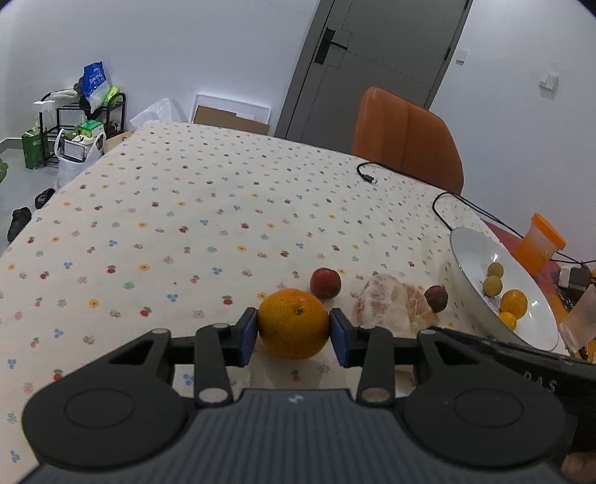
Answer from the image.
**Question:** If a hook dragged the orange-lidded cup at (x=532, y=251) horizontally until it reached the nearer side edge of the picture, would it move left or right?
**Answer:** right

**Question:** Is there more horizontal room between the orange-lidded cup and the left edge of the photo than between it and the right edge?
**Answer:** yes

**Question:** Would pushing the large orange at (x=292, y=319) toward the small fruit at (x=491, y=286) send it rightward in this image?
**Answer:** yes

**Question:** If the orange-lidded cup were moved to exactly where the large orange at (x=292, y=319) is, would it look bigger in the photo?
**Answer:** yes

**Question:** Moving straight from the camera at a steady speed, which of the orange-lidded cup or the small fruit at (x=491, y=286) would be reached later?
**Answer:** the orange-lidded cup

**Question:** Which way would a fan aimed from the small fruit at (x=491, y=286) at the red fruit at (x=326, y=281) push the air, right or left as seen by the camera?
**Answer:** left

